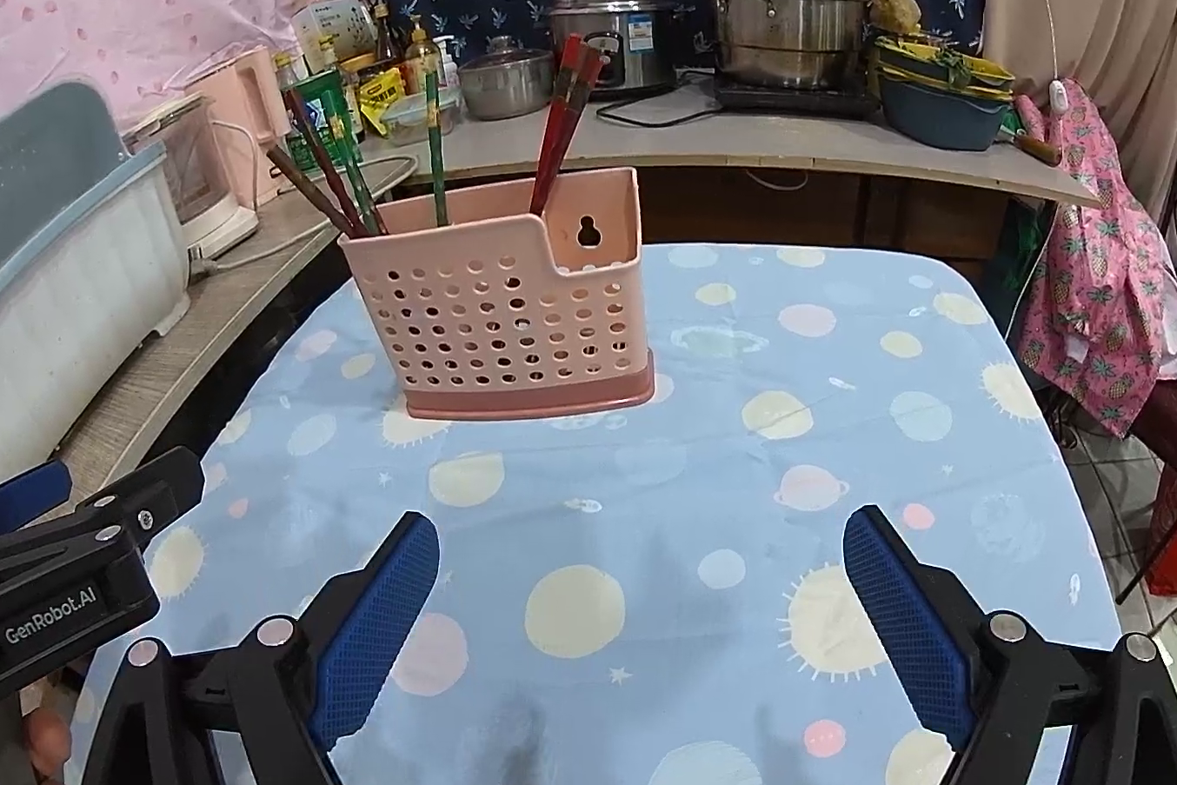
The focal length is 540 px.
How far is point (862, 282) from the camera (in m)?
0.462
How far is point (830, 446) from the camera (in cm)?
32.3
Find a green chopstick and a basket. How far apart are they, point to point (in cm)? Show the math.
Green chopstick: pixel (434, 119), depth ≈ 30.5 cm
Basket: pixel (507, 311), depth ≈ 31.5 cm
Offset in the image plane ≈ 14.0 cm
Depth offset = 31.5 - 30.5 = 1.0 cm
Distance = √(offset in the image plane² + depth offset²) = √(14.0² + 1.0²) = 14.0 cm
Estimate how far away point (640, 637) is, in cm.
24.3
